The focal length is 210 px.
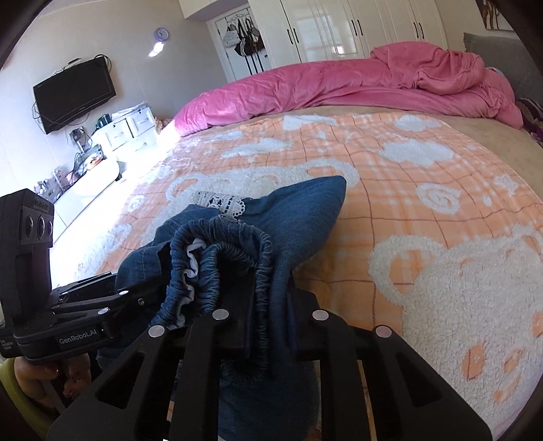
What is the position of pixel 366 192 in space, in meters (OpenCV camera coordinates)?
(0.118, -0.038, 0.233)

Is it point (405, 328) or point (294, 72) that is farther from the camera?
point (294, 72)

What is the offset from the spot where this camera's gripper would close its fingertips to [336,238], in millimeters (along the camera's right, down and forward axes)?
(63, -22, 62)

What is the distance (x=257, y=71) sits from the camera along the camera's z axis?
2677 millimetres

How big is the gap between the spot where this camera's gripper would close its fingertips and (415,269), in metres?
0.12

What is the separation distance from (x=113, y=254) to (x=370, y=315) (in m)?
0.38

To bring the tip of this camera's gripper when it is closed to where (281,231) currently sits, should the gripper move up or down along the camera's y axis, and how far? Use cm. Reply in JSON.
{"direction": "up", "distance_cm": 3.2}

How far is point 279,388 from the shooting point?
8.2cm

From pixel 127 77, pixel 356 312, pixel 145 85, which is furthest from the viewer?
pixel 145 85

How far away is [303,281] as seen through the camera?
0.17 meters

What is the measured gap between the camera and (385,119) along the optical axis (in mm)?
412

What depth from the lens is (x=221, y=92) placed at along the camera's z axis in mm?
799

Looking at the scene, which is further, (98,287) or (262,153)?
(262,153)

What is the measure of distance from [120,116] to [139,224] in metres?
1.51

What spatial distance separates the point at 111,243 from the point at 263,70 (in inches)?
133.38

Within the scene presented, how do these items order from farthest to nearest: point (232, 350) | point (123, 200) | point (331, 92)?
1. point (331, 92)
2. point (123, 200)
3. point (232, 350)

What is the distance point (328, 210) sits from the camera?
152mm

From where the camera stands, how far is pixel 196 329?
0.07 meters

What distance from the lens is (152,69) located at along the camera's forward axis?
5.132ft

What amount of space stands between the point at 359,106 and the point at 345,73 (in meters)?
0.16

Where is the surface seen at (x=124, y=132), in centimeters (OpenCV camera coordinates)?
(-114.3, -71.6, 123.3)

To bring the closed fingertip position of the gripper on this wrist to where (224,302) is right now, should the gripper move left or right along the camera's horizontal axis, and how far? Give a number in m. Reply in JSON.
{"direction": "left", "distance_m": 0.021}

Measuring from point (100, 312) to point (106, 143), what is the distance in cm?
166.8

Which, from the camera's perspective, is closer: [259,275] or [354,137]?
[259,275]

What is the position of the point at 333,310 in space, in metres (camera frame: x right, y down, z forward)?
(0.046, 0.062, 0.136)

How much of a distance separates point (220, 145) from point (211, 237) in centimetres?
50.4

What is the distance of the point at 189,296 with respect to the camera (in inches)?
4.09
